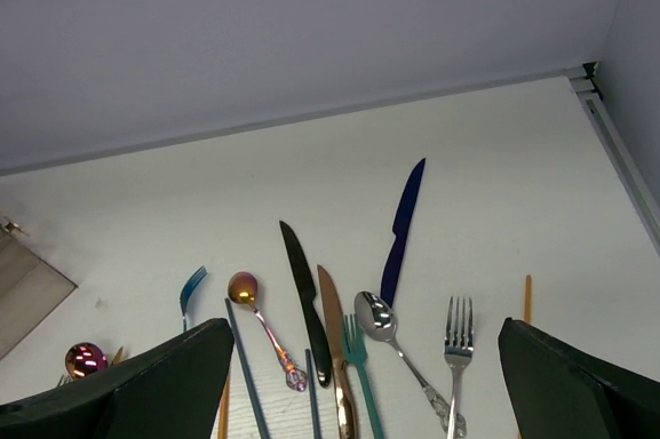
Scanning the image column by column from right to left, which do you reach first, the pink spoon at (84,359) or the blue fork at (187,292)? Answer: the blue fork
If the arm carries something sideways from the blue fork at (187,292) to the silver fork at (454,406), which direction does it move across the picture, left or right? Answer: right
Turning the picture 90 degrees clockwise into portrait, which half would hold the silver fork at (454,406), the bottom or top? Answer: bottom
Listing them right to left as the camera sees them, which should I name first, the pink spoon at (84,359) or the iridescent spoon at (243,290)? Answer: the iridescent spoon
